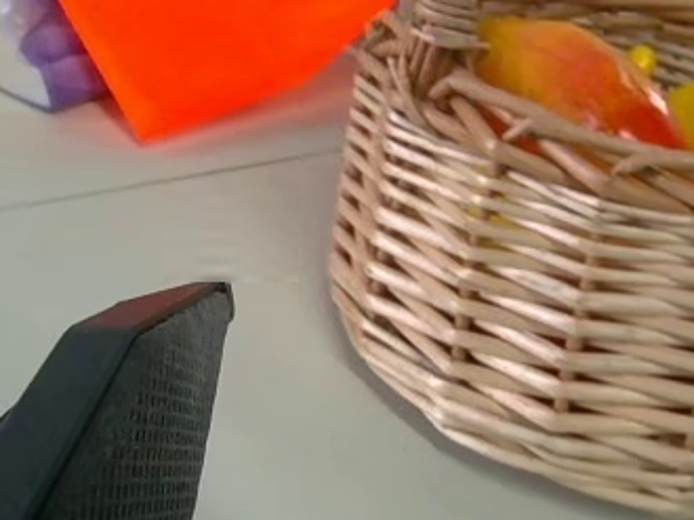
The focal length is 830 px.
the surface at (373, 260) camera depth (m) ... 0.247
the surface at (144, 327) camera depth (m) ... 0.081
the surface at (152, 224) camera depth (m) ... 0.327
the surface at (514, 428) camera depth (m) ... 0.223
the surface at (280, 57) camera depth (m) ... 0.410
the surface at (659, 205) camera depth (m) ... 0.187
